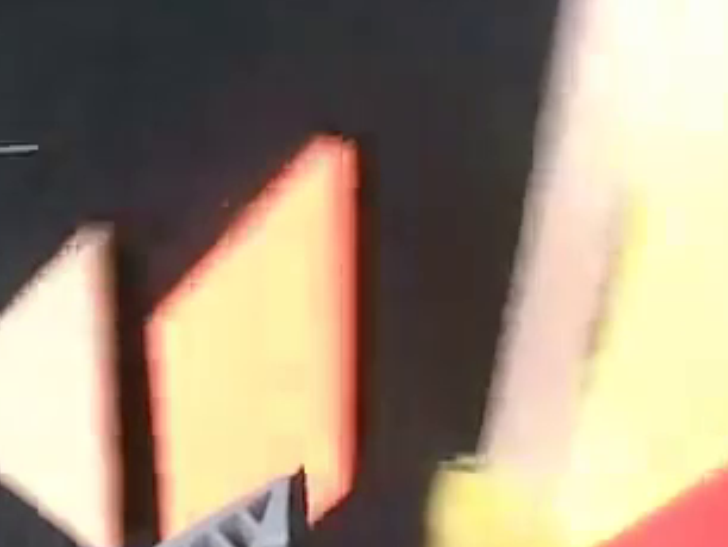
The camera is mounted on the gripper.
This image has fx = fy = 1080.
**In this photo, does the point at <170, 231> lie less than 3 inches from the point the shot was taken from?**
nope

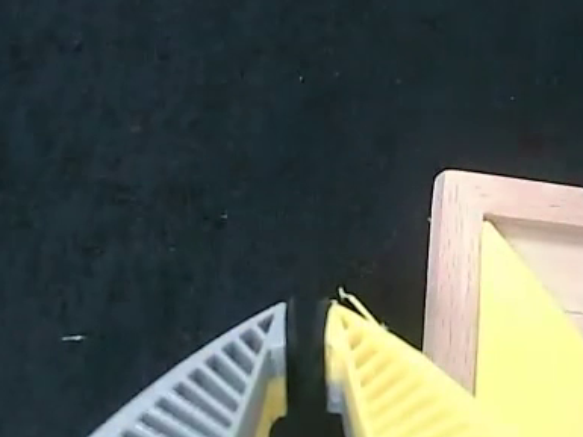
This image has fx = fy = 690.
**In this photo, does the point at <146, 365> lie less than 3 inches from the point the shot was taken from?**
nope

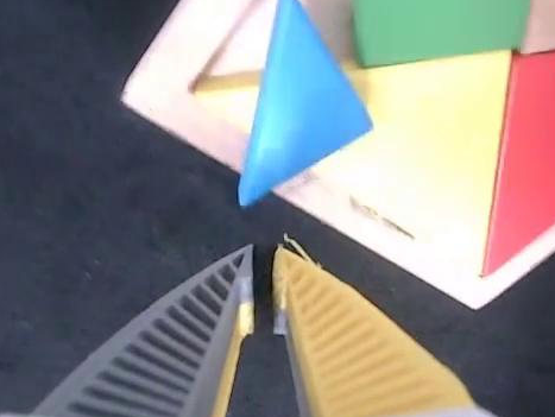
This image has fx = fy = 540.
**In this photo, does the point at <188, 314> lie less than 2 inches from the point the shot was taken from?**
nope

